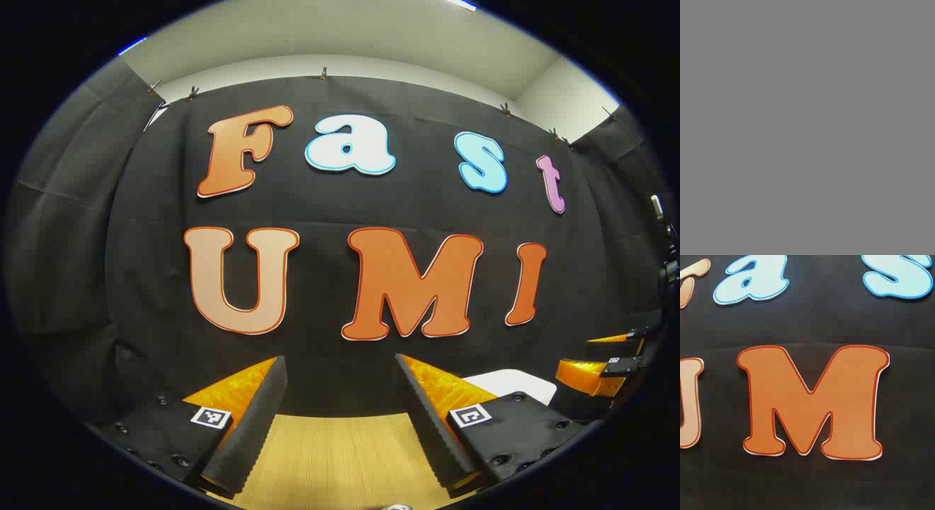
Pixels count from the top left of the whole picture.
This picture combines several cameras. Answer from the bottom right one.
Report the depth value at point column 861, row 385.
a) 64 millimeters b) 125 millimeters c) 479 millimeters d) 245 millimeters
c) 479 millimeters
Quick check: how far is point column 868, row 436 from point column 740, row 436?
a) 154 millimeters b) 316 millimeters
b) 316 millimeters
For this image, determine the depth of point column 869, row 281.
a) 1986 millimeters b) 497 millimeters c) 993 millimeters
b) 497 millimeters
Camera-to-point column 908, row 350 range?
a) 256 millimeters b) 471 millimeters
b) 471 millimeters
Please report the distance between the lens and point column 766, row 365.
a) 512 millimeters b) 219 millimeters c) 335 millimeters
a) 512 millimeters
